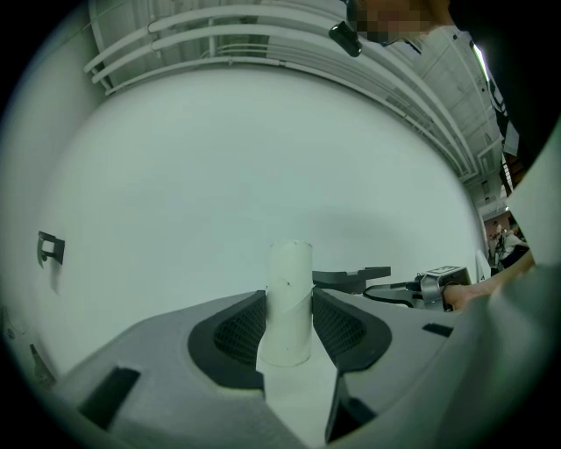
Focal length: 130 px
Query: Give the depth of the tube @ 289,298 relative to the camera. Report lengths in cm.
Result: 10.3 cm.
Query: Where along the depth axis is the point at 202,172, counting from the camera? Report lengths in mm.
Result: 315 mm.
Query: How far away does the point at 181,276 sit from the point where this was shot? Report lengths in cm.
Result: 23.6 cm.
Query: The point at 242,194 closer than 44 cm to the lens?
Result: Yes.
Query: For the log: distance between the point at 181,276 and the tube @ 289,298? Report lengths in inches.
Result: 10.6 in.
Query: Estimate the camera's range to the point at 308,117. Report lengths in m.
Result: 0.491 m.
